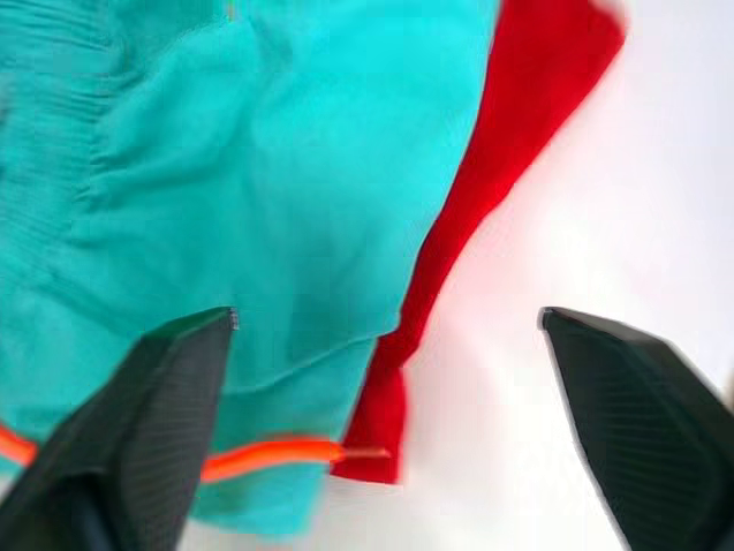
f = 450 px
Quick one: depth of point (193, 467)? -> approximately 8.0 centimeters
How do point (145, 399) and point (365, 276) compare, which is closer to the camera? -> point (145, 399)
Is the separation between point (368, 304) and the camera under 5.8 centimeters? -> no
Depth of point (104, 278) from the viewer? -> approximately 11.9 centimeters
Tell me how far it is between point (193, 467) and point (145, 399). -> approximately 2.4 centimeters
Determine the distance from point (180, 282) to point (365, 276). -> approximately 5.1 centimeters
